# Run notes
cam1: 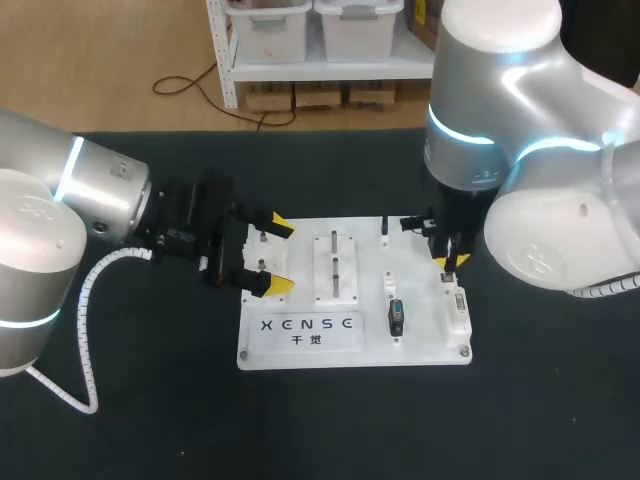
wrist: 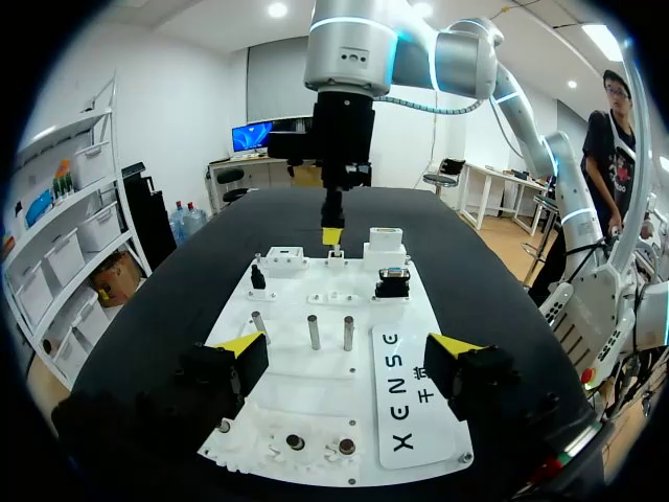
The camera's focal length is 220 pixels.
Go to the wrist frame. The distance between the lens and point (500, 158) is 2.111 m.
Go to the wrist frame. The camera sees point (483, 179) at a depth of 2.358 m.
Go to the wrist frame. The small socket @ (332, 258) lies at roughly 0.316 m from the camera.
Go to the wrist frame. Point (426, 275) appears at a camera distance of 0.307 m.
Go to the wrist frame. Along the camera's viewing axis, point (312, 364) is 0.179 m out.
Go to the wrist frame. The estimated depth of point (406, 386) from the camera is 0.160 m.
